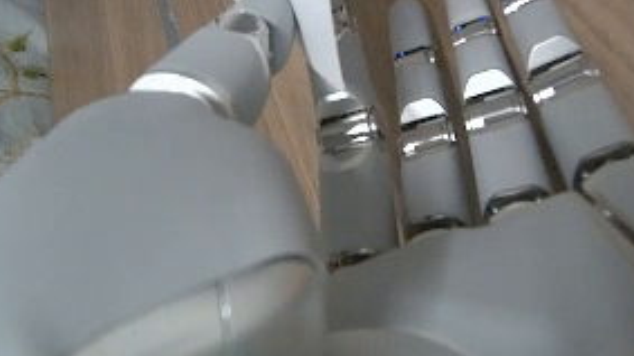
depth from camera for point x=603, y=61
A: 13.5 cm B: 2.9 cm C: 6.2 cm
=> A
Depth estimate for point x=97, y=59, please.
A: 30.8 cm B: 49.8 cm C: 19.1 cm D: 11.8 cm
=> B
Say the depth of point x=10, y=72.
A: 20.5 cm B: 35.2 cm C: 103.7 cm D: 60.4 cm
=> D
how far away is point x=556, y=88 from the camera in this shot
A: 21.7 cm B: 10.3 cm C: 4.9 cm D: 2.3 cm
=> B
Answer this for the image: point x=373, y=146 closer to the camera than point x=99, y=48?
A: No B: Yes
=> B
